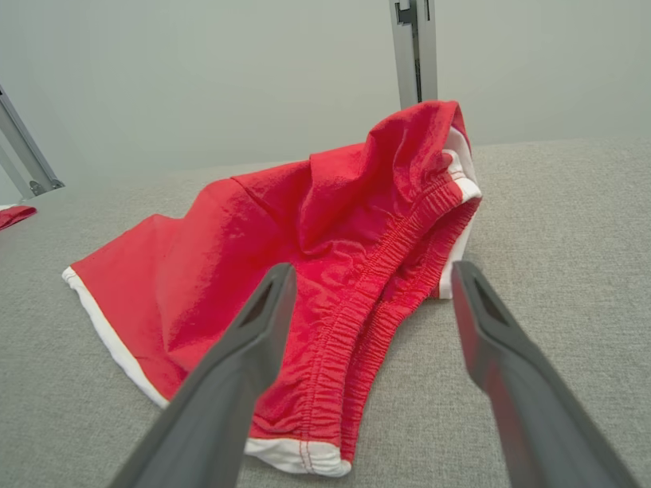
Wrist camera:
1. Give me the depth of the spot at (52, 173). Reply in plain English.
111.5 centimetres or so.
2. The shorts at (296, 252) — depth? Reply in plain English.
Close to 26.8 centimetres.
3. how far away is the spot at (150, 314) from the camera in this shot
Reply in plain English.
It's roughly 29.1 centimetres from the lens.
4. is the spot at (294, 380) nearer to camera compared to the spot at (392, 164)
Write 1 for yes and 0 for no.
1
